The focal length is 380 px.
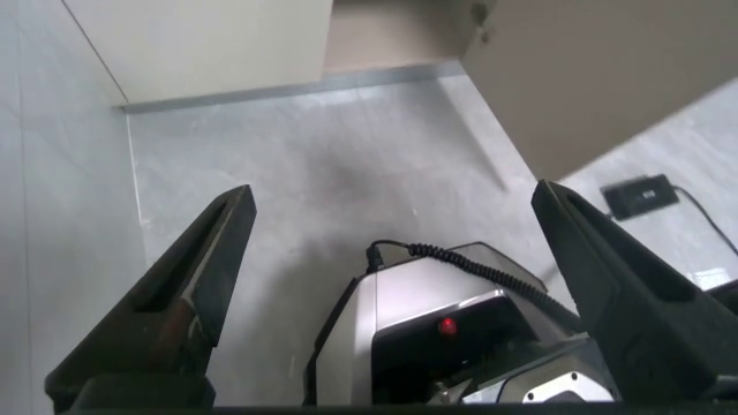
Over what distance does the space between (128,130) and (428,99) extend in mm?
758

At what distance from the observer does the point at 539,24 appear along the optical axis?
70.9 cm

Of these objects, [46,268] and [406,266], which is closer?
[46,268]

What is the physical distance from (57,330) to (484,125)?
1.04 m

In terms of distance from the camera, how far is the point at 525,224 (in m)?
1.01

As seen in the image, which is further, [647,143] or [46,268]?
[647,143]

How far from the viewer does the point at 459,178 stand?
1.01 m

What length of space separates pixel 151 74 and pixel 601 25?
0.80 meters

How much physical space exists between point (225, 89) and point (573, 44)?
0.69 meters

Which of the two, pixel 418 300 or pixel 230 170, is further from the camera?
pixel 230 170

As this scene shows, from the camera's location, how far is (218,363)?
0.73m

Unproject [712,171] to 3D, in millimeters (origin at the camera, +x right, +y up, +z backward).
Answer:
(1128, 137, -1211)

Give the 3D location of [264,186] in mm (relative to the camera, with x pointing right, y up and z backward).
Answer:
(-239, 63, -874)

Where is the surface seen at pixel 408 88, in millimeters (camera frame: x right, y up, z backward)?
(117, 355, -1065)

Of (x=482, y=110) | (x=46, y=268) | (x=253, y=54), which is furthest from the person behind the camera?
(x=482, y=110)

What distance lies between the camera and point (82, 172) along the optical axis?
545mm

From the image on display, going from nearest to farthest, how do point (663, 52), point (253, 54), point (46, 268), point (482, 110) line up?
point (46, 268) → point (663, 52) → point (253, 54) → point (482, 110)

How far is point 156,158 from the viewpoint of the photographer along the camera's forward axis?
0.83m

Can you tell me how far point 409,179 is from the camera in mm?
971

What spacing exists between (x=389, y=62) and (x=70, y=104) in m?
0.63

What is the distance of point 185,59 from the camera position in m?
0.69

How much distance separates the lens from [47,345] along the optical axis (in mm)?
386

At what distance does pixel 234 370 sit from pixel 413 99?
0.81 meters
